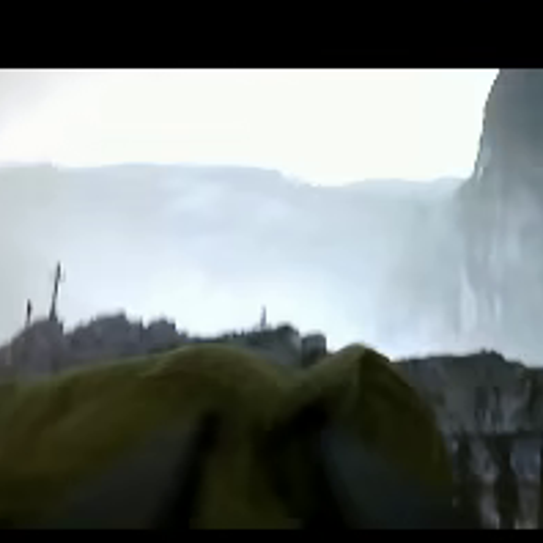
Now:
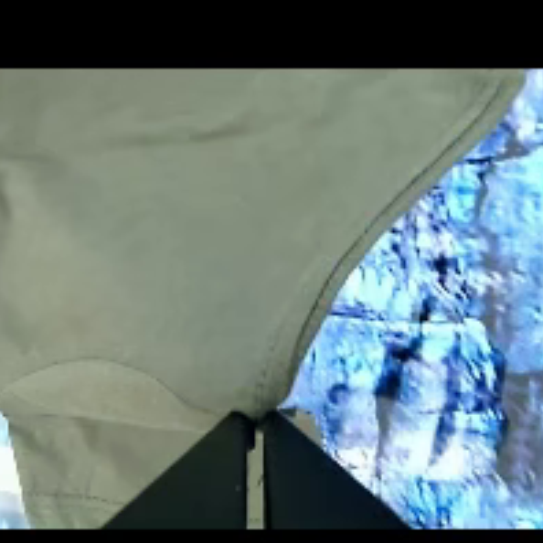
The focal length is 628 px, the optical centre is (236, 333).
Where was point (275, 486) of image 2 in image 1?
on the gripper
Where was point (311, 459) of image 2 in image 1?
on the gripper
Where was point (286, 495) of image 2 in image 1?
on the gripper
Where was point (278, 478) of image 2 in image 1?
on the gripper
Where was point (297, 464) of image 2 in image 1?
on the gripper
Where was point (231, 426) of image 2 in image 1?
on the gripper
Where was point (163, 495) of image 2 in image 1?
on the gripper
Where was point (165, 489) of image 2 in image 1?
on the gripper
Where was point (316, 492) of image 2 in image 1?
on the gripper
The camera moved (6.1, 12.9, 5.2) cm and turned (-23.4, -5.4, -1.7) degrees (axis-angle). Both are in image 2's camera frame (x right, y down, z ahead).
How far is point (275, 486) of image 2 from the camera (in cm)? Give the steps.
In image 1: it moves with the camera, so can't triangulate
Depth by eye: about 12.0 cm
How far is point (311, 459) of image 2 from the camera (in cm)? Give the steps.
In image 1: it moves with the camera, so can't triangulate
Depth by eye: about 13.0 cm
